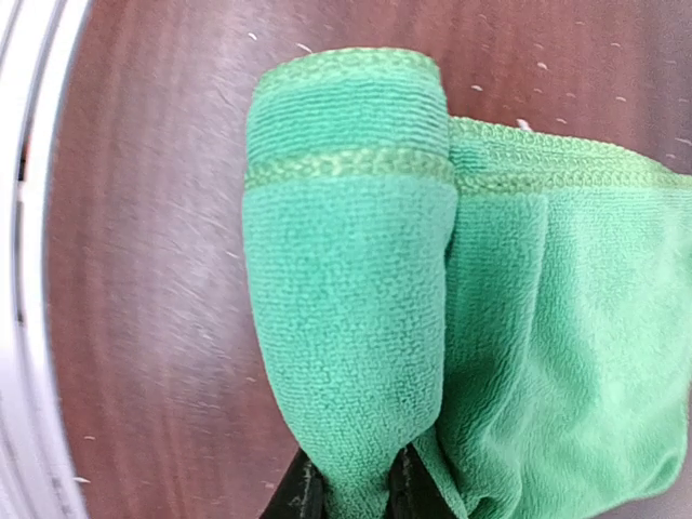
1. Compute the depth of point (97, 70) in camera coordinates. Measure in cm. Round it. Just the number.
9
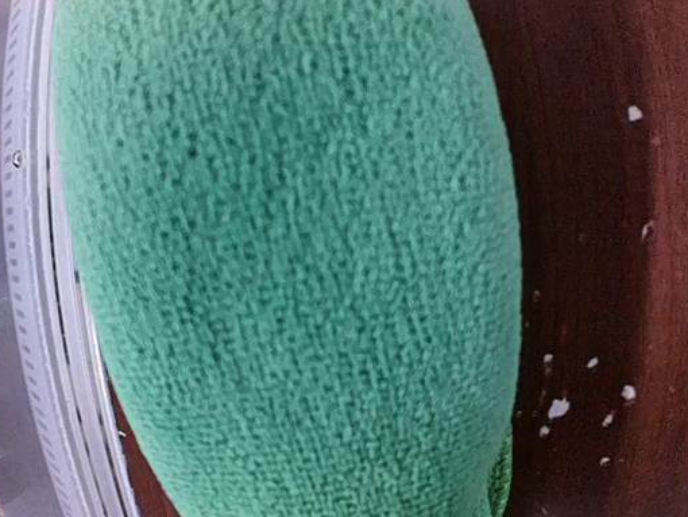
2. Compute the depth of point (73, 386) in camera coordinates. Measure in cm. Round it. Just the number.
21
